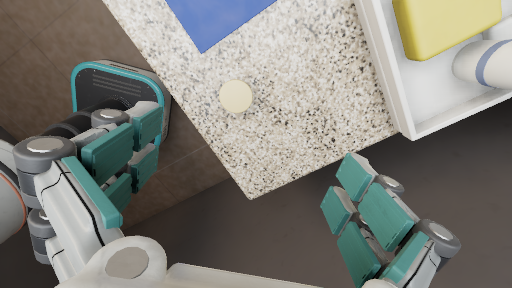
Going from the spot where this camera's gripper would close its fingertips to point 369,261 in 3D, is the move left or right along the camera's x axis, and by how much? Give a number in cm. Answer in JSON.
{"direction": "right", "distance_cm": 5.8}

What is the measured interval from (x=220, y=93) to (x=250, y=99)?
64 millimetres

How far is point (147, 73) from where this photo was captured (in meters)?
1.158

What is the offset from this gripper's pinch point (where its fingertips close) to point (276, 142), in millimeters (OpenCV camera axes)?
(53, -15, 375)

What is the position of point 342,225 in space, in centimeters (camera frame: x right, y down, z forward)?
(5.4, 5.1, 13.7)

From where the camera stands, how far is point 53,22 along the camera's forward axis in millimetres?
1162

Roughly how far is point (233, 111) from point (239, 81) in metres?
0.065

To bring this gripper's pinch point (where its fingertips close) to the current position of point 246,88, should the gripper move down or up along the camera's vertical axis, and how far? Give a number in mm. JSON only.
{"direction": "up", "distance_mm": 127}

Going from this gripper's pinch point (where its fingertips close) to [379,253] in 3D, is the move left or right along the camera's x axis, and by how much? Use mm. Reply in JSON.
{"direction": "right", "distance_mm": 66}

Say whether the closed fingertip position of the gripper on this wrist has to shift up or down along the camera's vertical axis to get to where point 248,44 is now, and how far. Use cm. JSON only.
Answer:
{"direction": "up", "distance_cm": 20.7}

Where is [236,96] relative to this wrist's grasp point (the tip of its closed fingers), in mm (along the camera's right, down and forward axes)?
(-37, -112, 314)

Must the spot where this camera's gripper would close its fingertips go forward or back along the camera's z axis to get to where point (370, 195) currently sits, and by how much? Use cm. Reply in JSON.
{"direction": "back", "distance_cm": 3.3}

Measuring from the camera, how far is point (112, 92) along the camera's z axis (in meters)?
1.124

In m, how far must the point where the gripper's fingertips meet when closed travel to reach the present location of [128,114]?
0.076

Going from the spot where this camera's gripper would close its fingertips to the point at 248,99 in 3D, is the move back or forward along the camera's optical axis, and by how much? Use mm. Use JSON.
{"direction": "forward", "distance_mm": 317}

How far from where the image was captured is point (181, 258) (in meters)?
1.124

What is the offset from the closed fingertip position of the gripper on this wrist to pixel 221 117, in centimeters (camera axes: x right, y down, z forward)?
(-7.4, -7.1, 34.7)

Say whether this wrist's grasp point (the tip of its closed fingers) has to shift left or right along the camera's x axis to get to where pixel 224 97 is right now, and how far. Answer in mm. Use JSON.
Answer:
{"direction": "left", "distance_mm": 63}

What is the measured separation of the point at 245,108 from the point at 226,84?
6.4 cm

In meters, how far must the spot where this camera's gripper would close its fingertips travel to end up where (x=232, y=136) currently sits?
0.372
